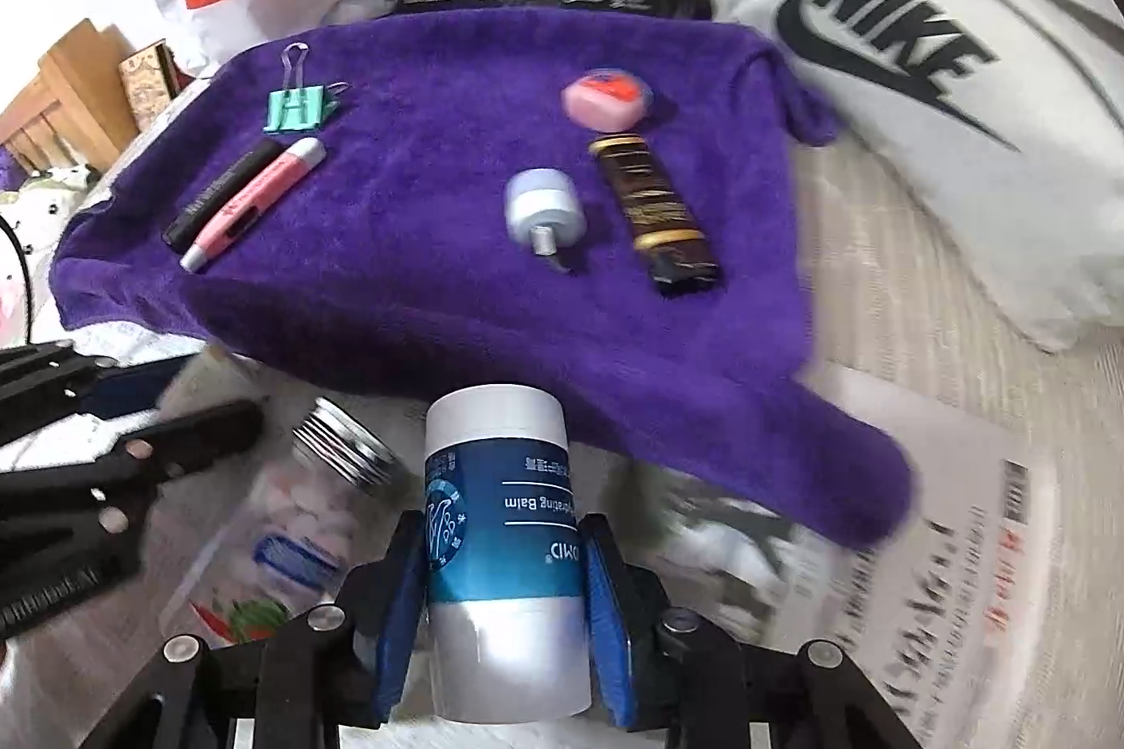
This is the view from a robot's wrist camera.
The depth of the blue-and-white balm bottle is 91 millimeters.
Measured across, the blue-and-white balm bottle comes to 32 millimeters.
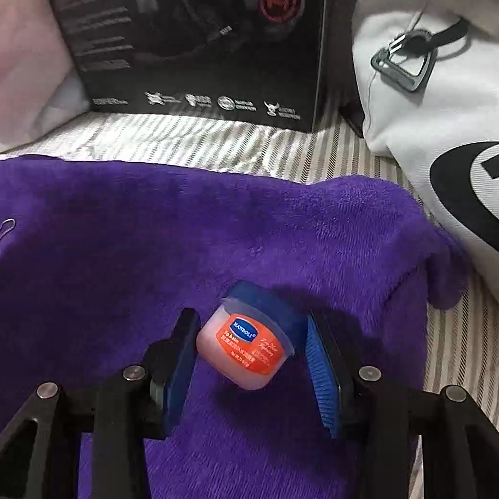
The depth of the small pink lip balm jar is 104 millimeters.
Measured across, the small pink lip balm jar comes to 33 millimeters.
